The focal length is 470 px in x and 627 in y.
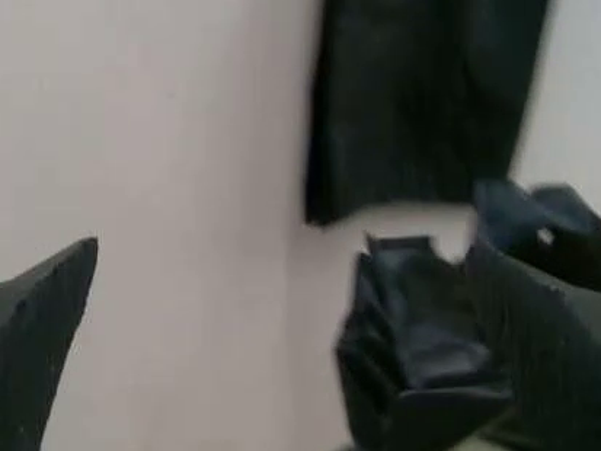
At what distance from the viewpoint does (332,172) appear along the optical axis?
1.732ft

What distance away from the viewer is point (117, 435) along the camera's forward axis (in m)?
0.650

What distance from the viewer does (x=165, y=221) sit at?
22.85 inches

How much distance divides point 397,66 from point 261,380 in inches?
14.54

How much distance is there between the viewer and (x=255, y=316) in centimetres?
64.9

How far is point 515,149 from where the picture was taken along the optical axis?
645mm

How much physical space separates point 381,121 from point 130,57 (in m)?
0.292

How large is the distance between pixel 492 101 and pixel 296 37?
0.246 metres

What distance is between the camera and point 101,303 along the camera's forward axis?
23.14 inches

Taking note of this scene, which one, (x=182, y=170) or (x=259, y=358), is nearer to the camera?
(x=182, y=170)

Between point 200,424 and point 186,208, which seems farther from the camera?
point 200,424

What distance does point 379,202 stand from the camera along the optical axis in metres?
0.619

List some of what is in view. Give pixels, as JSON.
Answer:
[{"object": "bag", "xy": [419, 341]}]

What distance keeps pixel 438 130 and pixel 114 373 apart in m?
0.486

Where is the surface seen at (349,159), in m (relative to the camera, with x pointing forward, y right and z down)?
(0.546, 0.054, -0.055)

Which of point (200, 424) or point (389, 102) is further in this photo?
point (200, 424)

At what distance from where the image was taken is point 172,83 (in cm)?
53.8

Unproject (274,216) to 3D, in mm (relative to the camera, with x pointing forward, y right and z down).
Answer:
(613, -35, -8)
